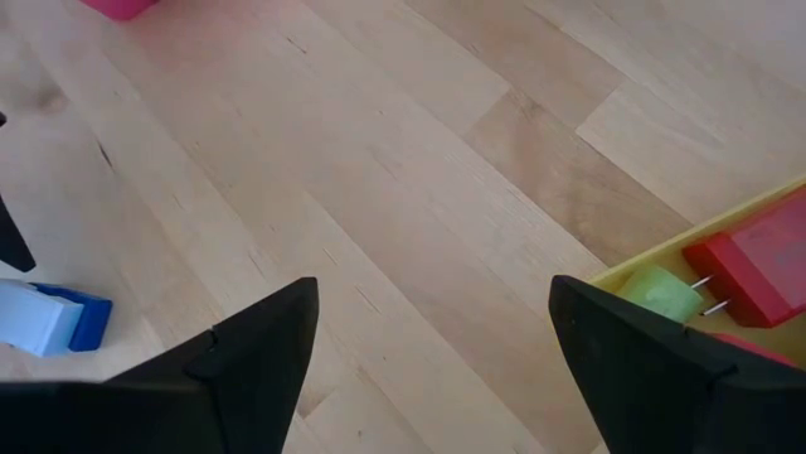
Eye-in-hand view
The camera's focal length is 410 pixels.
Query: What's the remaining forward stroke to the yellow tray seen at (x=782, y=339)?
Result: about 7.1 cm
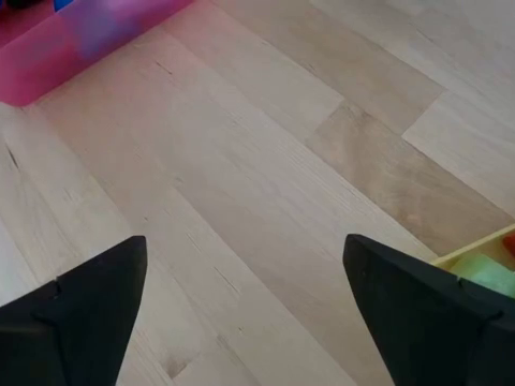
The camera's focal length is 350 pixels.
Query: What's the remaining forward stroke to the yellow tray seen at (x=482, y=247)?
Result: about 9.0 cm
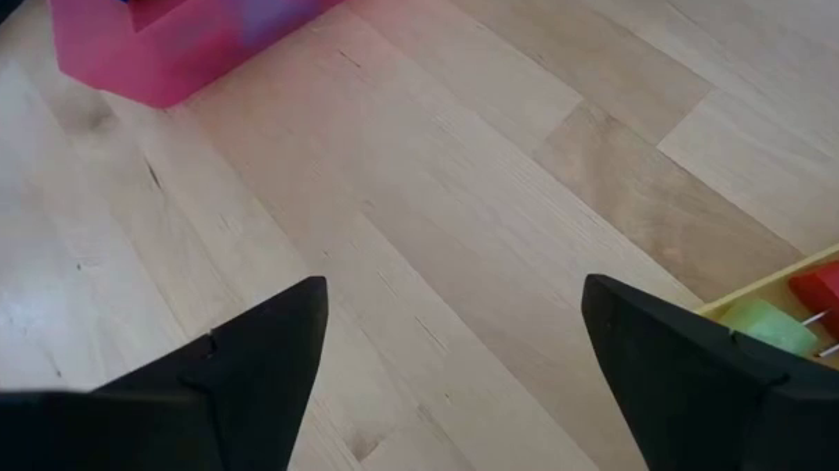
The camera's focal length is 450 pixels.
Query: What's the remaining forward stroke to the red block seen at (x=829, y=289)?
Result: about 6.5 cm
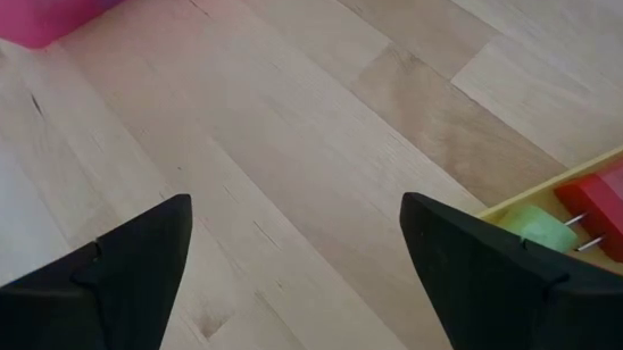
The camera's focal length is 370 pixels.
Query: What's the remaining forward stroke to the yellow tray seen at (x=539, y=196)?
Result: about 9.4 cm
